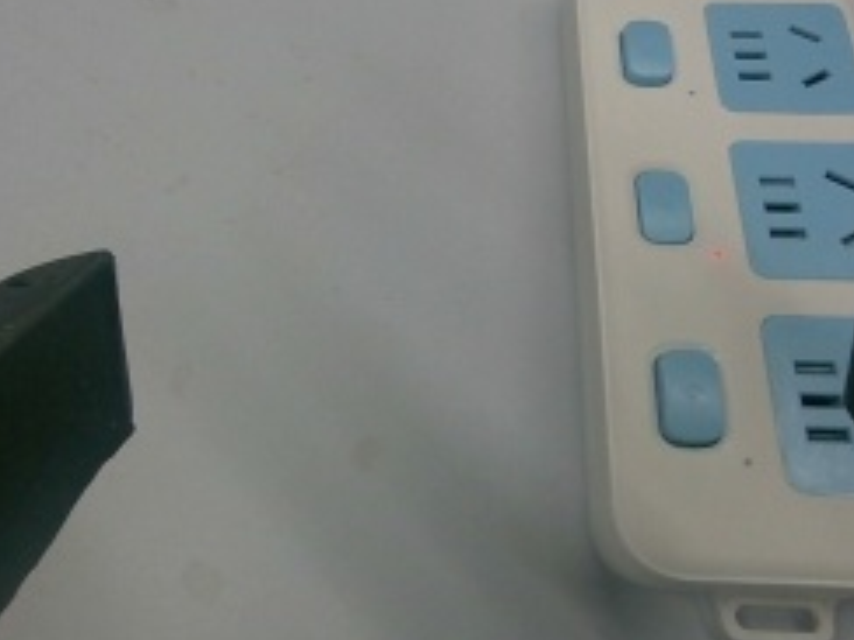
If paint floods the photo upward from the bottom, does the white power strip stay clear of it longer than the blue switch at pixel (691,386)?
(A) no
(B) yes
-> B
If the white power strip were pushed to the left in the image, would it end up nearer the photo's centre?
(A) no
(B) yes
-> B
